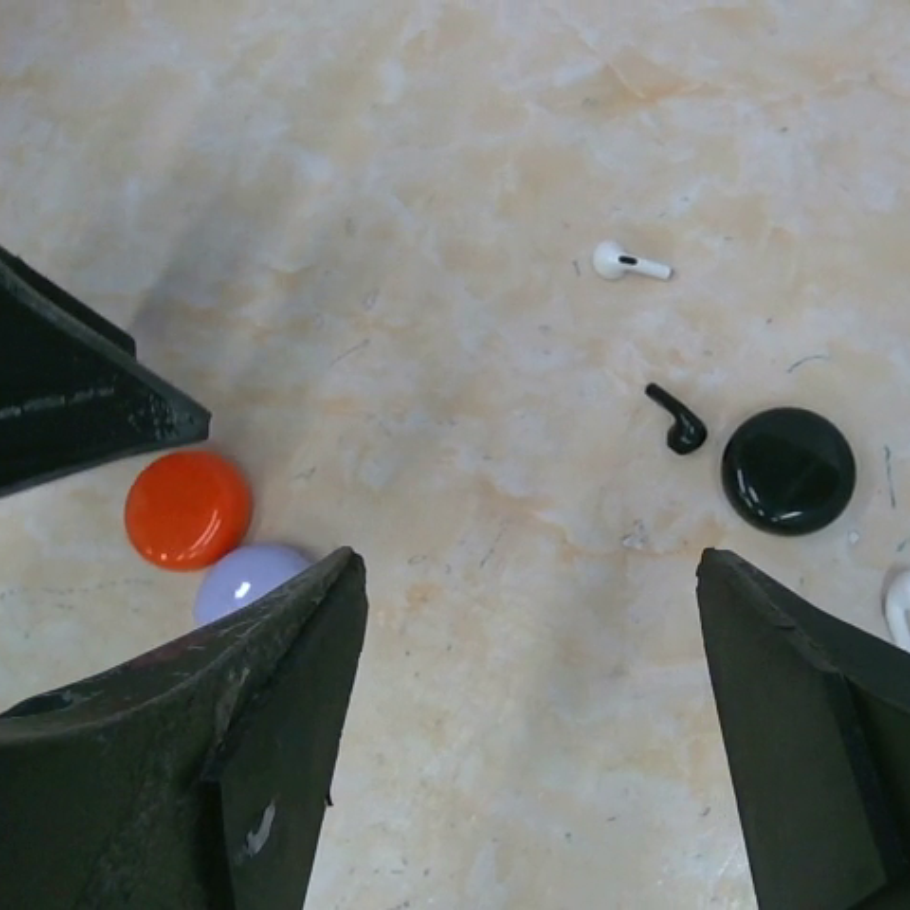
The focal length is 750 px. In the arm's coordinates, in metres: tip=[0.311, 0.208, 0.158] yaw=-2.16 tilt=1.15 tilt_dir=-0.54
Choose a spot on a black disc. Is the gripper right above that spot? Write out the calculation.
Black disc: pixel (789, 463)
Going straight down, the gripper lands at: (577, 615)
Error right in the image ~ 0.080 m
Error up in the image ~ 0.053 m
Image right, in the arm's axes = (cos(yaw), sin(yaw)) = (cos(-2.16), sin(-2.16)) = (-0.556, -0.831)
Image up, in the arm's axes = (-sin(yaw), cos(yaw)) = (0.831, -0.556)
Move = error right * image right + error up * image up = 0.080 * (-0.556, -0.831) + 0.053 * (0.831, -0.556) = (0.000, -0.096) m
Target = tip + move = (0.311, 0.208) + (0.000, -0.096) = (0.311, 0.112) m
Length of the move = sqrt(0.000**2 + (-0.096)**2) = 0.096 m
Lined up (within 0.02 m)? 0.096 >= 0.02, so no
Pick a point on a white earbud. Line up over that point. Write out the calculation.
White earbud: pixel (613, 260)
Going straight down, the gripper lands at: (577, 615)
Error right in the image ~ 0.016 m
Error up in the image ~ 0.142 m
Image right, in the arm's axes = (cos(yaw), sin(yaw)) = (cos(-2.16), sin(-2.16)) = (-0.556, -0.831)
Image up, in the arm's axes = (-sin(yaw), cos(yaw)) = (0.831, -0.556)
Move = error right * image right + error up * image up = 0.016 * (-0.556, -0.831) + 0.142 * (0.831, -0.556) = (0.109, -0.092) m
Target = tip + move = (0.311, 0.208) + (0.109, -0.092) = (0.420, 0.116) m
Length of the move = sqrt(0.109**2 + (-0.092)**2) = 0.143 m
Already lined up (within 0.02 m)? 0.143 >= 0.02, so no
